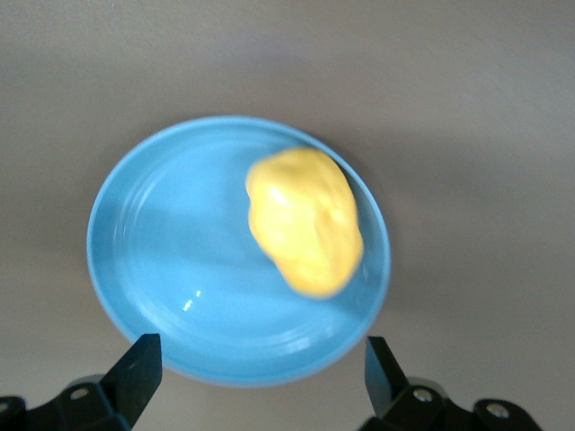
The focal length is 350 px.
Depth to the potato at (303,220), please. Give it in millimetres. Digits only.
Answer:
182
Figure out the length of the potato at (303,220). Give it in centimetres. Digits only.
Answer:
9.1
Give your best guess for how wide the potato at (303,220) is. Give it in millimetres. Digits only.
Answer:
60
